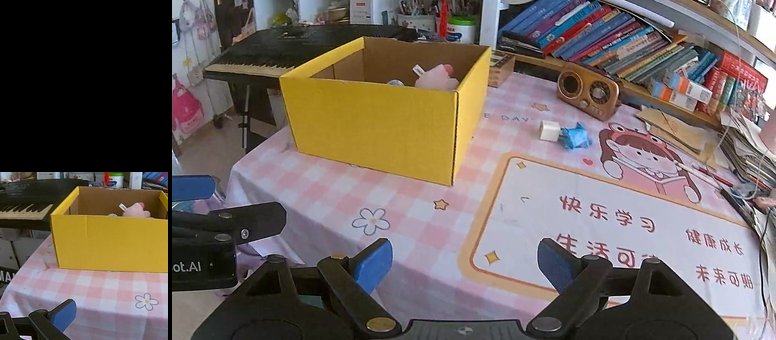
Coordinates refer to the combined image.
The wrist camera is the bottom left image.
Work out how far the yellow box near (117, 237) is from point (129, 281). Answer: 8.7 cm
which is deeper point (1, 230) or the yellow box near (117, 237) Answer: point (1, 230)
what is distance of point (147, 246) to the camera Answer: 29.8 cm
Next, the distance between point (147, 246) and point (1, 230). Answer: 111.0 cm
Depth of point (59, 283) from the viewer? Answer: 33.1 cm
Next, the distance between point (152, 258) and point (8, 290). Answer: 29.0 cm
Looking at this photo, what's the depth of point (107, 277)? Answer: 33.3 cm
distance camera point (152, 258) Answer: 31.3 cm
